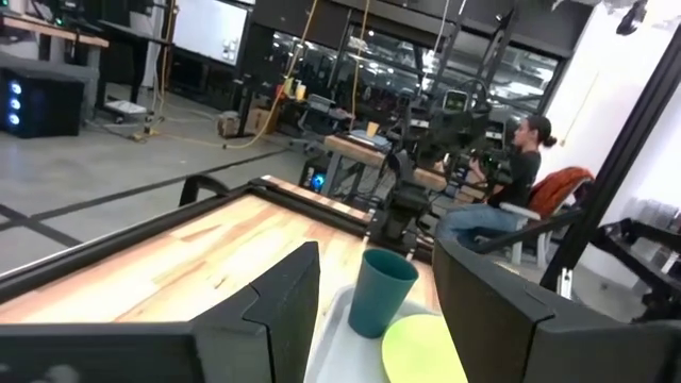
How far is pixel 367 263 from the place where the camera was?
45.8 cm

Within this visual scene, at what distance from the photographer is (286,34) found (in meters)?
4.629

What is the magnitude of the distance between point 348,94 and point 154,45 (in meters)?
2.528

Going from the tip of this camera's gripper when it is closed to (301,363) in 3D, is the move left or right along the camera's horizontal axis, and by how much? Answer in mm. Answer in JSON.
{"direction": "left", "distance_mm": 20}

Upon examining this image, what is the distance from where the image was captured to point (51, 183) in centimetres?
224.1

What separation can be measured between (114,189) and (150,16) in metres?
2.640

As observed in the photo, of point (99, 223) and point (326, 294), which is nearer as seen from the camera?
point (326, 294)

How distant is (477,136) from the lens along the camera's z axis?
60.1 cm

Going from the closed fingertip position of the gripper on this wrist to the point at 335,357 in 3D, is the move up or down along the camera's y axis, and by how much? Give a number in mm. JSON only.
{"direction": "down", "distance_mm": 183}

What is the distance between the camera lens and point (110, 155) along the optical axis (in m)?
2.940

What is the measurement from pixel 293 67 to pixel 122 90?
7.130 feet

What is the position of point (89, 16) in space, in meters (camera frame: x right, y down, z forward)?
(-2.475, -1.740, 3.320)

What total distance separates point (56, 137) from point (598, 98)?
541.9 centimetres

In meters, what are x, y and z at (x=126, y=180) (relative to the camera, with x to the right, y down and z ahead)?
(-1.662, -0.112, 2.610)

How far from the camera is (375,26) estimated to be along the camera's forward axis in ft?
15.155

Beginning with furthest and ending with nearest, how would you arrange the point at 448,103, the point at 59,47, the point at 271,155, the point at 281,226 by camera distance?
the point at 271,155
the point at 59,47
the point at 281,226
the point at 448,103

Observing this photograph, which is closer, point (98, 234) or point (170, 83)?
point (98, 234)

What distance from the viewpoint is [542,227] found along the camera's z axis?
28.91 inches

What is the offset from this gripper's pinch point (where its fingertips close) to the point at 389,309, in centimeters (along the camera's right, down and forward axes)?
(5.2, 13.5, 35.6)

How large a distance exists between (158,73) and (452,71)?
155.30 inches

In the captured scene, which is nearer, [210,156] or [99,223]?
[99,223]

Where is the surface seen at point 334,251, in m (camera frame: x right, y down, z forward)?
(-0.019, 0.116, 0.710)

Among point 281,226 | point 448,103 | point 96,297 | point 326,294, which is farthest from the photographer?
point 281,226

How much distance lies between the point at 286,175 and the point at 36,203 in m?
2.376

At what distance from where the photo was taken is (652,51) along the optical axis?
3.575m

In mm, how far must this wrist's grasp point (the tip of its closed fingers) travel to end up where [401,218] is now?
712

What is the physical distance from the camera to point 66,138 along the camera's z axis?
9.791 feet
